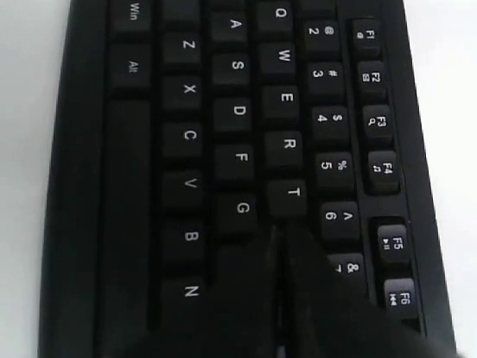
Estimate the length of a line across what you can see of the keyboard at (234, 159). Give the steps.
Real size ≈ 14.4 cm
Endpoints: (50, 177), (423, 141)
Size in the image = sqrt((423 - 50)^2 + (177 - 141)^2) = 375 px
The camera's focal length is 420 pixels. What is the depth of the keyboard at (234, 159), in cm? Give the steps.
Distance from the camera = focal length * real size / size in the image = 420 * 14.4 / 375 = 16.1 cm
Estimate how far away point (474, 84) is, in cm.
20.2
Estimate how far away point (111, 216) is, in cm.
15.2
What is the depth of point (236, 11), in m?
0.176
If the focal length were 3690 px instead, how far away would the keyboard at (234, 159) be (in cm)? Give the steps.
Distance from the camera = focal length * real size / size in the image = 3690 * 14.4 / 375 = 141.7 cm
